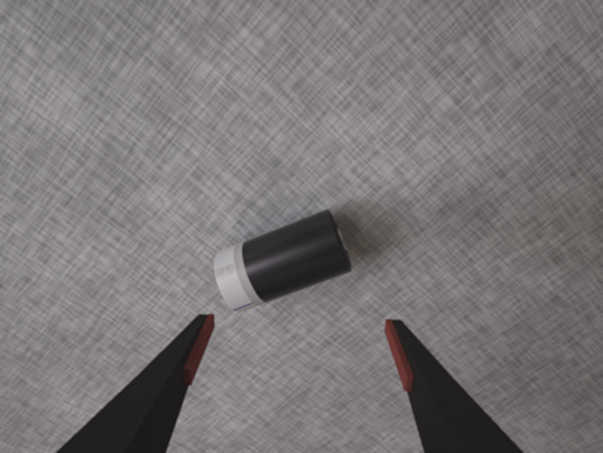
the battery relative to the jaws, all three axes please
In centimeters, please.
0.9 to the left, 1.0 up, 3.5 forward

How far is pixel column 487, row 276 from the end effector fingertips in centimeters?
12.6

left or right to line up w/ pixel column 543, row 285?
right

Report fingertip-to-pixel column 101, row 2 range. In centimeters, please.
15.8

